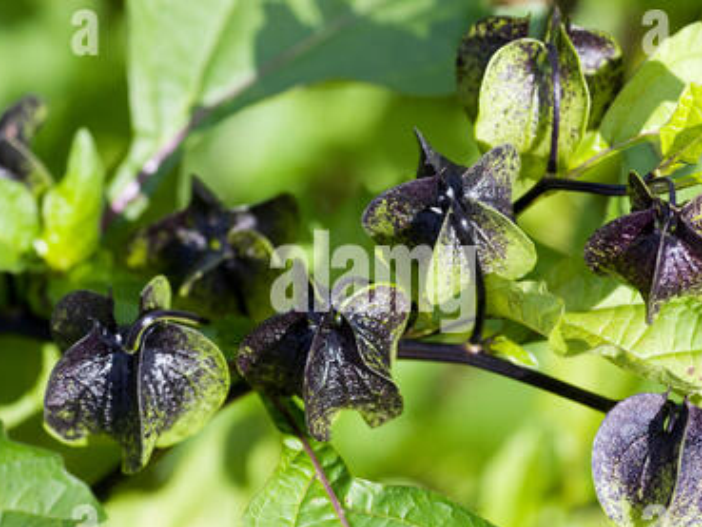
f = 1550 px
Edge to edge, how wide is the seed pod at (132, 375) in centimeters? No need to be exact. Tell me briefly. Looks like 3 cm.
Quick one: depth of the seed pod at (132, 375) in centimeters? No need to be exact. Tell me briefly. 24 cm or so.
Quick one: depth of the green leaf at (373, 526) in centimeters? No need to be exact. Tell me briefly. 27 cm or so.
